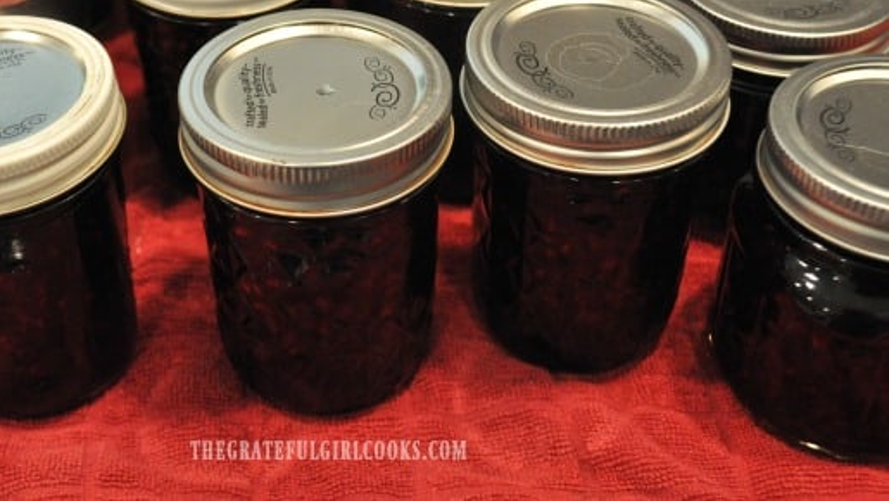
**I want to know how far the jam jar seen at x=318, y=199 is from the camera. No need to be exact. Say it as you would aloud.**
Forty-four centimetres

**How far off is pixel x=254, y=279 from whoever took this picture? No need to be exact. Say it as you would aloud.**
Forty-six centimetres

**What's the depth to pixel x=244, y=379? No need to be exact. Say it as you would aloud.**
Fifty centimetres

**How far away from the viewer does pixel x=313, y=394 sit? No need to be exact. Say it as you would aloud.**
Forty-eight centimetres

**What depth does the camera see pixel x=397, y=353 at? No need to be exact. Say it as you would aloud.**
Forty-eight centimetres

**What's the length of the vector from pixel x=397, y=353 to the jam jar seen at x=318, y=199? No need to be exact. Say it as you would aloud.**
Six centimetres

